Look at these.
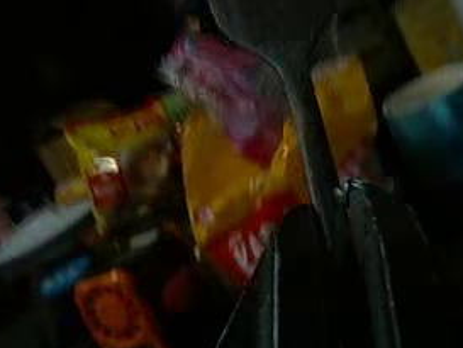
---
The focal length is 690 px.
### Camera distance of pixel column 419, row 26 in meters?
0.642

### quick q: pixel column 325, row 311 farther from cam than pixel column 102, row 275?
no

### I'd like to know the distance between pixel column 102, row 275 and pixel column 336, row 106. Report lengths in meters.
0.221

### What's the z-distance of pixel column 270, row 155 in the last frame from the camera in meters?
0.482

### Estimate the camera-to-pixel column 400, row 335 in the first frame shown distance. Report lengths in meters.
0.070

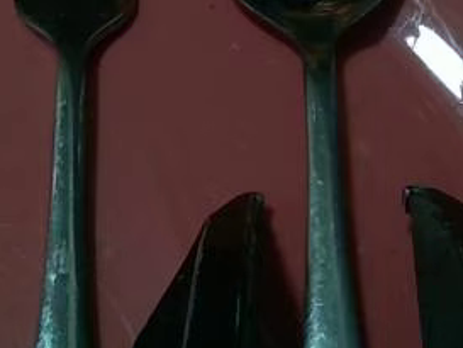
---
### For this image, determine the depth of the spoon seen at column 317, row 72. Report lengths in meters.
0.108

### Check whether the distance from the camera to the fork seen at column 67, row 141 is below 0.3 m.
yes

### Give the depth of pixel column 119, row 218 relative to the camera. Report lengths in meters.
0.106

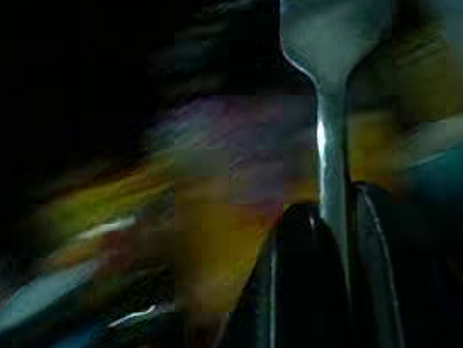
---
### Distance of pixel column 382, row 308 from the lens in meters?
0.080

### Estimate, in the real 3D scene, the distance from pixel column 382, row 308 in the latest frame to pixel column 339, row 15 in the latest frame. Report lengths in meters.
0.067

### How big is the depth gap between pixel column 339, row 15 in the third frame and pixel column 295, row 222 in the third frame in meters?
0.039

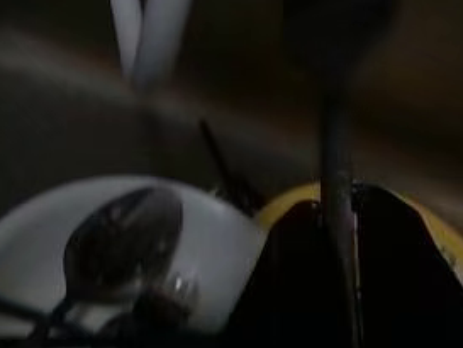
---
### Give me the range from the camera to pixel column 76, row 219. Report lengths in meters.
0.310

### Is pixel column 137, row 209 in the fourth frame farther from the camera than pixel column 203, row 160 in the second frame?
yes

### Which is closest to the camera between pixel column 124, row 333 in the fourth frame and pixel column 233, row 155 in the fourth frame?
pixel column 124, row 333 in the fourth frame

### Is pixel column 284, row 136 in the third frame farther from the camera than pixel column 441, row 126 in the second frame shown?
yes

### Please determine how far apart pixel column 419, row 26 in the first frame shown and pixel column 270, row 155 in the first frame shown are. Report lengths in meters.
0.258

